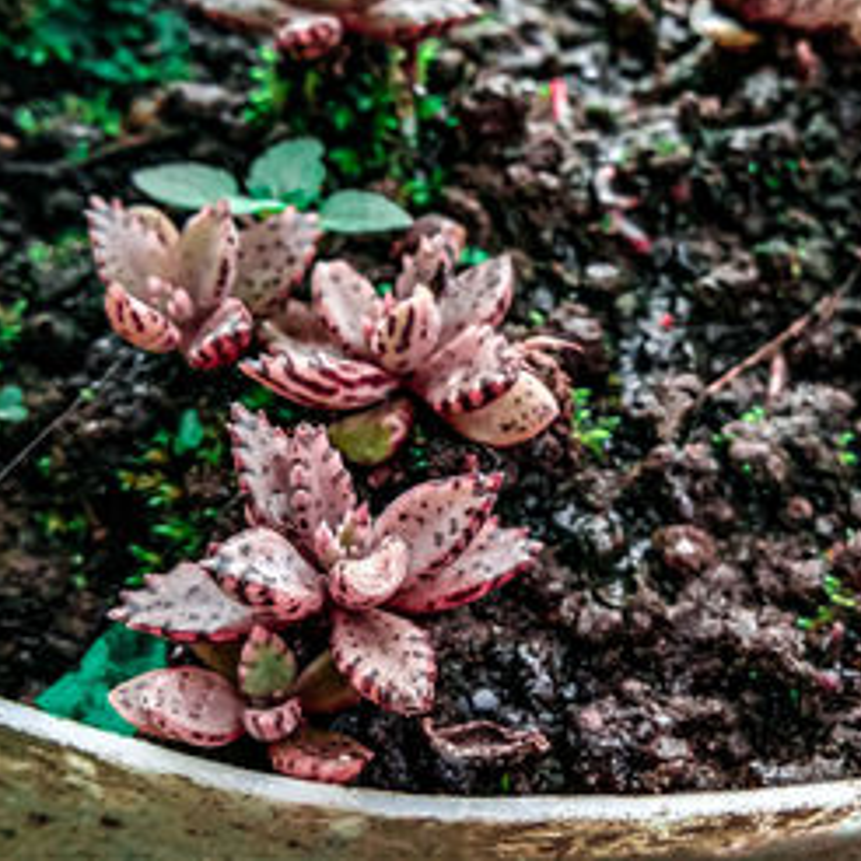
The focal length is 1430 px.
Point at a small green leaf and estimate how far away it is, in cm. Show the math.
Location: (103, 677)
Opposite edges: (57, 715), (159, 638)
Size in pixels = √((159 - 57)² + (715 - 638)²) = 128 px
Real size ≈ 2.1 cm
Depth = focal length × real size / size in pixels = 1430 × 2.1 / 128 = 23.5 cm
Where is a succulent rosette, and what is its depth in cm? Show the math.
Location: (197, 274)
Opposite edges: (103, 278), (309, 264)
Size in pixels = √((309 - 103)² + (278 - 264)²) = 206 px
Real size ≈ 3.6 cm
Depth = focal length × real size / size in pixels = 1430 × 3.6 / 206 = 25.0 cm
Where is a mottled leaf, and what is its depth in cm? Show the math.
Location: (183, 705)
Opposite edges: (110, 694), (239, 715)
Size in pixels = √((239 - 110)² + (715 - 694)²) = 131 px
Real size ≈ 1.9 cm
Depth = focal length × real size / size in pixels = 1430 × 1.9 / 131 = 20.7 cm
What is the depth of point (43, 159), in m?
0.295
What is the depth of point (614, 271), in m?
0.288
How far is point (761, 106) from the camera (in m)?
0.308
